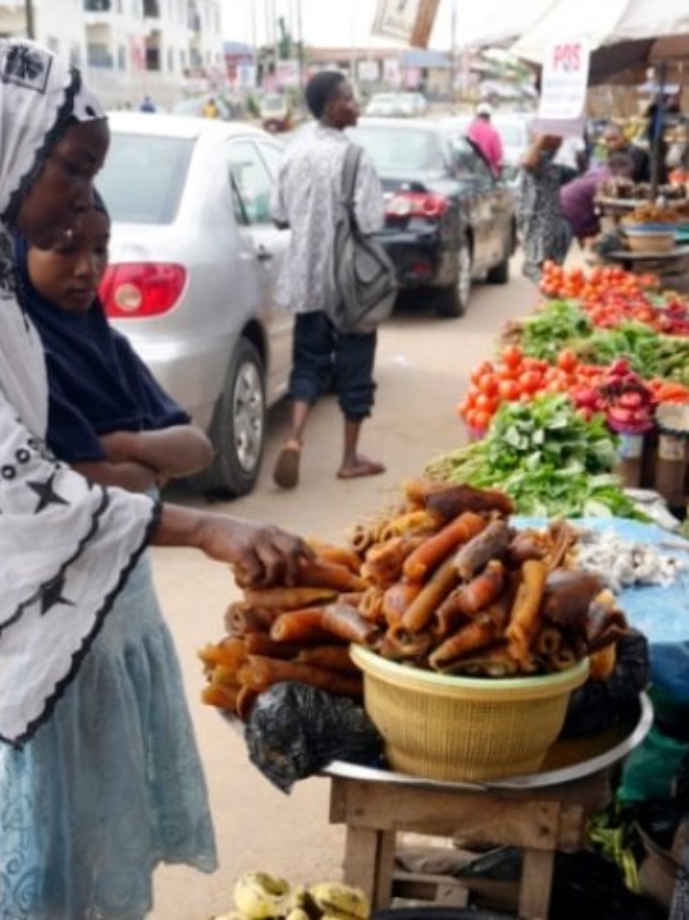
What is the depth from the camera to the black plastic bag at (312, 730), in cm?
231.8
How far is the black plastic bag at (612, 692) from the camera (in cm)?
248.2
